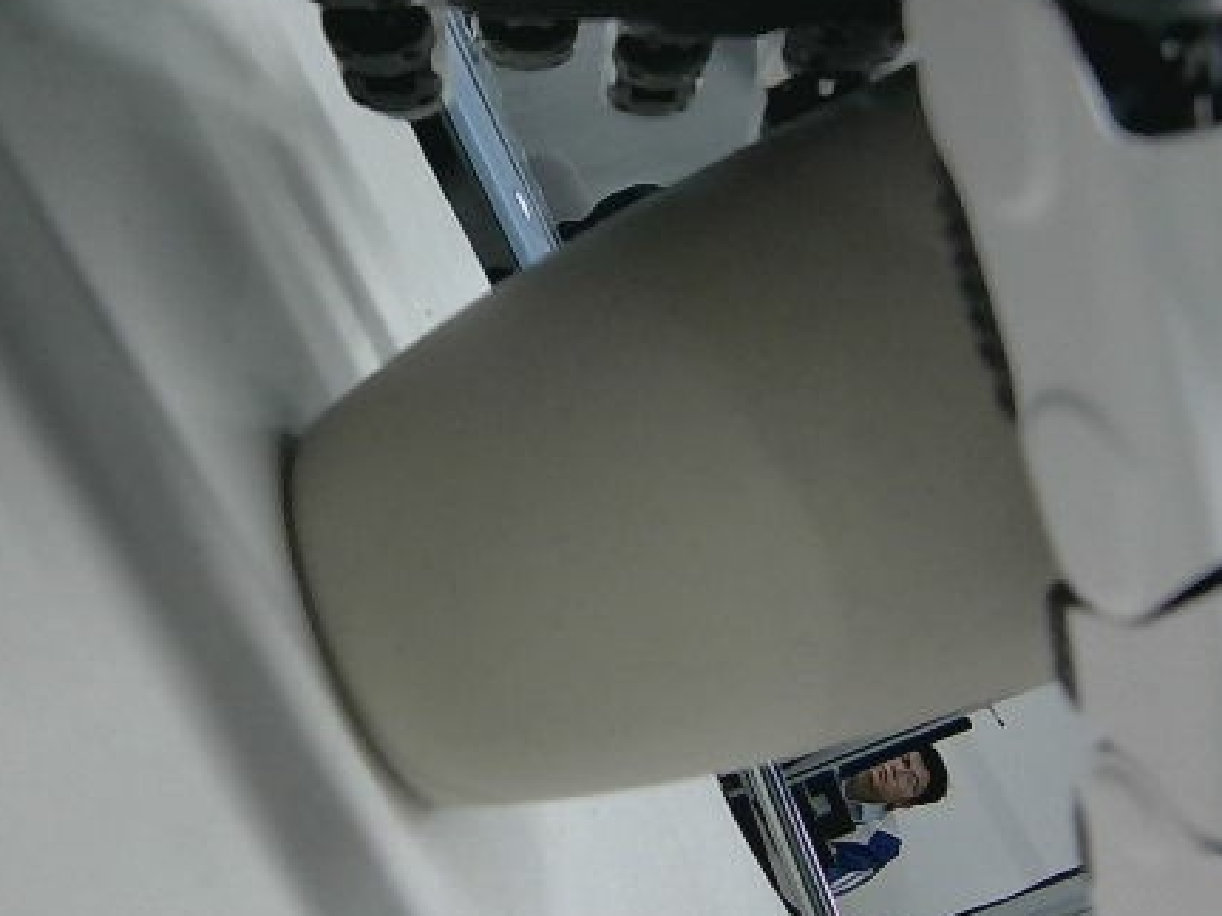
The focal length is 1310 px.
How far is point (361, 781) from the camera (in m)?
0.149
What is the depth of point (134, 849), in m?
0.098
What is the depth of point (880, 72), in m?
0.131
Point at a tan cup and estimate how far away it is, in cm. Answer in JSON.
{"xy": [679, 514], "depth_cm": 11.8}
